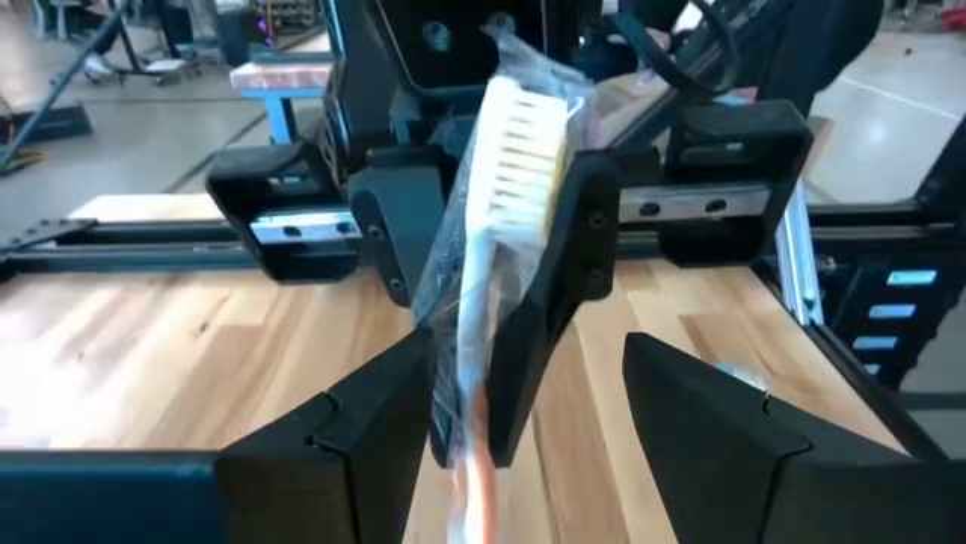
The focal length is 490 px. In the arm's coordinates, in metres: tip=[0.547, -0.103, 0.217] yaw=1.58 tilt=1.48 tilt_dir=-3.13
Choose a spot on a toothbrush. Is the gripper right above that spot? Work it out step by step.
Toothbrush: at (518, 159)
Where the gripper would land: (531, 362)
Offset right in the picture ≈ -0.005 m
Offset up in the picture ≈ -0.005 m (as if seen from straight overhead; perspective puts the point's pixel above the landing spot)
Picture right, in the arm's axes = (cos(yaw), sin(yaw)) = (cos(1.58), sin(1.58)) = (-0.009, 1.000)
Picture up, in the arm's axes = (-sin(yaw), cos(yaw)) = (-1.000, -0.009)
Move = offset right × picture right + offset up × picture up = -0.005 × (-0.009, 1.000) + (-0.005) × (-1.000, -0.009) = (0.005, -0.005) m
Target = tip + move = (0.547, -0.103) + (0.005, -0.005) = (0.552, -0.108) m
Length of the move = √(0.005² + (-0.005)²) = 0.007 m
Lined up (within 0.02 m)? 0.007 < 0.02, so yes
